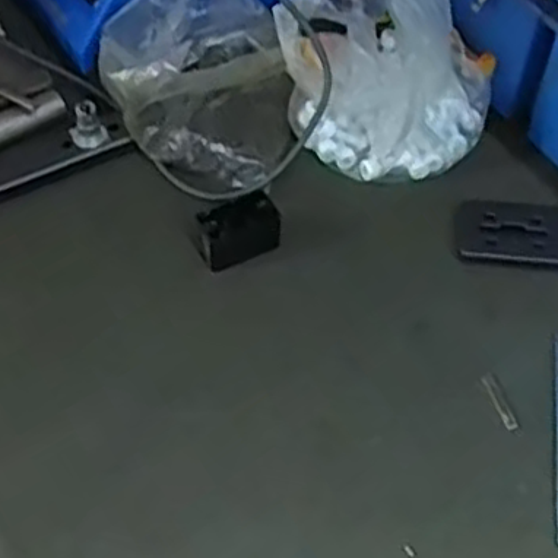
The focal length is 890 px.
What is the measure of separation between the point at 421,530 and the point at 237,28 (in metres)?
0.389

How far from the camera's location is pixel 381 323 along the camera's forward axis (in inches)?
22.12

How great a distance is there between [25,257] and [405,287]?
0.254 metres

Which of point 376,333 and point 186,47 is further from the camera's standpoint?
point 186,47

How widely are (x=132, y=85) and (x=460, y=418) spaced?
0.302 metres

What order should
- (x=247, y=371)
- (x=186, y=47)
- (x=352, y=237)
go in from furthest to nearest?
(x=186, y=47) → (x=352, y=237) → (x=247, y=371)

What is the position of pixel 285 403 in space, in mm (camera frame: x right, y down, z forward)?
(4, 74, 530)

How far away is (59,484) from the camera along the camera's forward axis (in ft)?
1.646

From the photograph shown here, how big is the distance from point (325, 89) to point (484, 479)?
29.2 cm

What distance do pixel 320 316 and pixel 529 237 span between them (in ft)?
0.533

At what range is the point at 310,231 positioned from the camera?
0.612 m

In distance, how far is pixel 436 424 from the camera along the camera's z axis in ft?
1.736

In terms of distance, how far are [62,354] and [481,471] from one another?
26.2 centimetres

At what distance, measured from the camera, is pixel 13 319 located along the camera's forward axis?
57.0 centimetres

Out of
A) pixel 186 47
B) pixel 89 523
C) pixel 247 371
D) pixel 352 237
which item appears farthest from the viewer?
pixel 186 47

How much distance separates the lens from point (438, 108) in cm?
66.7

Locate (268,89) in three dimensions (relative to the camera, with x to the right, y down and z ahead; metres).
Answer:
(-0.008, -0.141, 0.662)

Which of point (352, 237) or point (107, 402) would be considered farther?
point (352, 237)

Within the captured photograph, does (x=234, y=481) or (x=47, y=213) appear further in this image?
(x=47, y=213)

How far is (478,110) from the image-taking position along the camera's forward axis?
671 mm

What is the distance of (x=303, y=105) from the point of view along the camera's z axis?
655mm

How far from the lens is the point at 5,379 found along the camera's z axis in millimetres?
543

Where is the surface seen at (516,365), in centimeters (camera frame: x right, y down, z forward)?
(14.7, 5.4, 55.5)
